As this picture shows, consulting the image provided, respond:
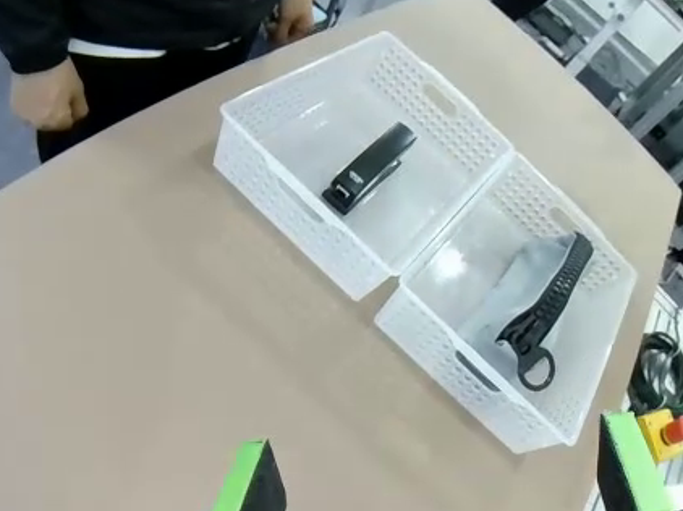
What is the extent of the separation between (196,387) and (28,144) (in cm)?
142.9

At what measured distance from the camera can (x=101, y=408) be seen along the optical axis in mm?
394

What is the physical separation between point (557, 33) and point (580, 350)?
2.621 m

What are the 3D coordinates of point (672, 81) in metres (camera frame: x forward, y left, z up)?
(1.892, -1.228, 0.667)

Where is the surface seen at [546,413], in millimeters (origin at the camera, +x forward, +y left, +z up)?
(540, -201, -155)

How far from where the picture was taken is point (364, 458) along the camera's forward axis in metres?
0.462

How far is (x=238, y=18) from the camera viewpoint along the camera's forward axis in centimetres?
71.1

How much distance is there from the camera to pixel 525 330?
1.656ft

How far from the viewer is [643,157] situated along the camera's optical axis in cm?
100.6

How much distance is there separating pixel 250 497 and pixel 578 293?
2.136 ft

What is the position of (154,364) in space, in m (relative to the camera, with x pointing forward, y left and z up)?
(0.430, 0.144, -0.083)

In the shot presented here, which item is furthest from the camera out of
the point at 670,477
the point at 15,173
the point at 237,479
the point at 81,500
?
the point at 15,173

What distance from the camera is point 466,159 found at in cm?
70.1

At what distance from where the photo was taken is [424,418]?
0.507 meters

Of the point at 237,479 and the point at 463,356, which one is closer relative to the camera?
the point at 237,479

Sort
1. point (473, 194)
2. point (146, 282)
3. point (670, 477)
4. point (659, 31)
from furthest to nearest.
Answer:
point (659, 31)
point (670, 477)
point (473, 194)
point (146, 282)

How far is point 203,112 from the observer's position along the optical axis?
584mm

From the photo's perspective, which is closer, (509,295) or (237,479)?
(237,479)

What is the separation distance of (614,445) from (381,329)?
0.427 meters

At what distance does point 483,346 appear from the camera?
1.840 feet

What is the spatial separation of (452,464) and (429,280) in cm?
19.1

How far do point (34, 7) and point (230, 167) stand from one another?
0.278 m

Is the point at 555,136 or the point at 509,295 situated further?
the point at 555,136
